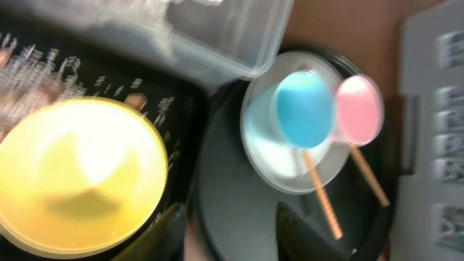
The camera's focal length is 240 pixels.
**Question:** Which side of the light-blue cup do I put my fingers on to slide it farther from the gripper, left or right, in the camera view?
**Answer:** left

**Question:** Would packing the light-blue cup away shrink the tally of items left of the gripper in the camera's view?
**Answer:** no

